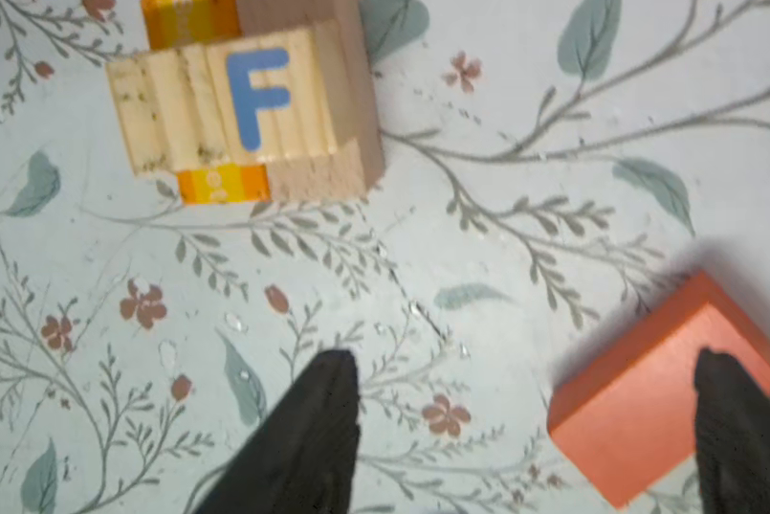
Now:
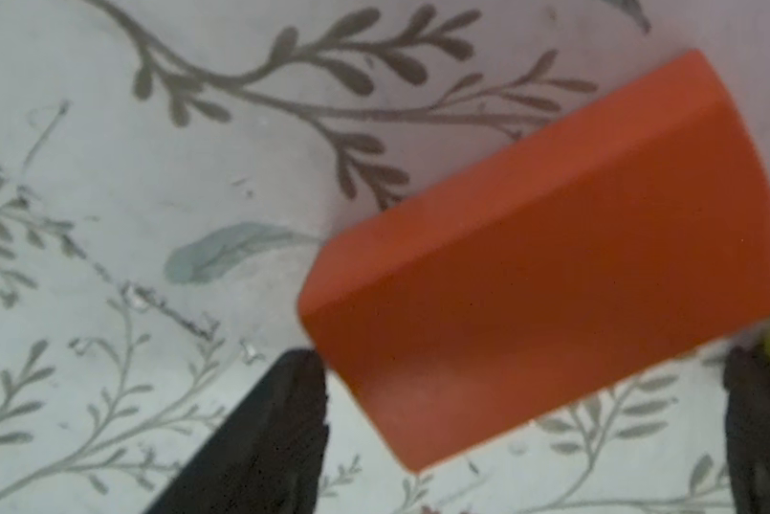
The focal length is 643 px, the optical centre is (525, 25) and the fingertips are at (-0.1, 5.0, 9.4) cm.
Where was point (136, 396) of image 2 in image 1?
[398, 362]
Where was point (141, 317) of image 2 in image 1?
[414, 320]
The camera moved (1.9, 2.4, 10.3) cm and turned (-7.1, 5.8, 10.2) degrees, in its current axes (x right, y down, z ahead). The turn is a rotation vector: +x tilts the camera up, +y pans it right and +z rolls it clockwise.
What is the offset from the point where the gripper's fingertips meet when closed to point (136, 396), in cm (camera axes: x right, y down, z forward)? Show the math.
Same point in image 1: (398, 362)
Lens distortion: small
Without the rotation = (398, 362) rotated by (7.1, -5.8, -10.2) degrees = (392, 294)
Disparity in x = 392 - 136 = 256 px
Pixels from centre = 392 - 525 = -133 px
Depth = (focal length * move right - pixels from centre * move ahead) / disparity = (643 * 1.9 - (-133) * 10.3) / 256 = (1221.7 - (-1369.9)) / 256 = 2591.6 / 256 = 10.1 cm
Right of the camera ≈ -6.1 cm
Down from the camera ≈ 5.5 cm
Offset = (right, down, depth) - fingertips = (-6.1, 5.5, 10.1) - (-0.1, 5.0, 9.4) = (-6.0, 0.5, 0.7) cm
Between the fingers? no
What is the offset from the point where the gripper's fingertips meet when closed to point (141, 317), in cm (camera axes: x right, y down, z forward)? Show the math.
Same point in image 1: (414, 320)
Lens distortion: small
Without the rotation = (414, 320) rotated by (7.1, -5.8, -10.2) degrees = (399, 253)
Disparity in x = 399 - 141 = 258 px
Pixels from centre = 399 - 525 = -126 px
Depth = (focal length * move right - pixels from centre * move ahead) / disparity = (643 * 1.9 - (-126) * 10.3) / 258 = (1221.7 - (-1297.8)) / 258 = 2519.5 / 258 = 9.8 cm
Right of the camera ≈ -5.9 cm
Down from the camera ≈ 4.2 cm
Offset = (right, down, depth) - fingertips = (-5.9, 4.2, 9.8) - (-0.1, 5.0, 9.4) = (-5.8, -0.8, 0.4) cm
Between the fingers? no
